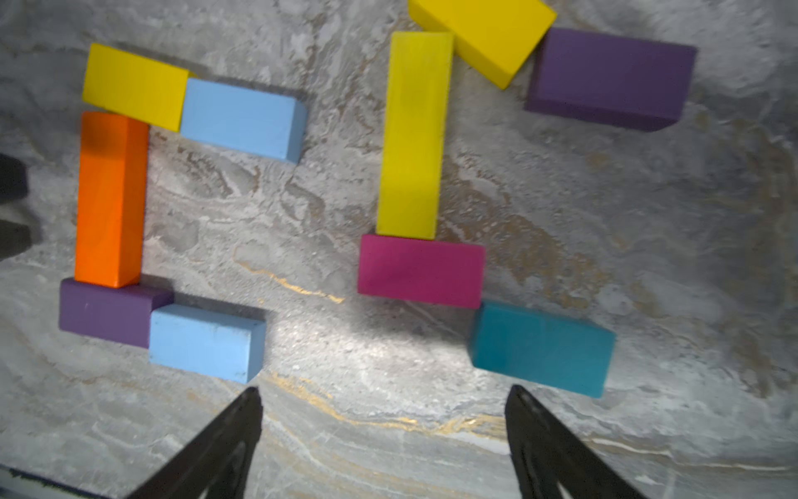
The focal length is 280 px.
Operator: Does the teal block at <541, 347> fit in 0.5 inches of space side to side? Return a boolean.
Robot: false
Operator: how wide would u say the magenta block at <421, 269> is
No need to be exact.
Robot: approx. 1 inch
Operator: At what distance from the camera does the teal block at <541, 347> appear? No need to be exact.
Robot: approx. 5 inches
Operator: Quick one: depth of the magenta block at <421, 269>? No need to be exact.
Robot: approx. 5 inches
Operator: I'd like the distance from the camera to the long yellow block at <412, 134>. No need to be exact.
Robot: approx. 5 inches
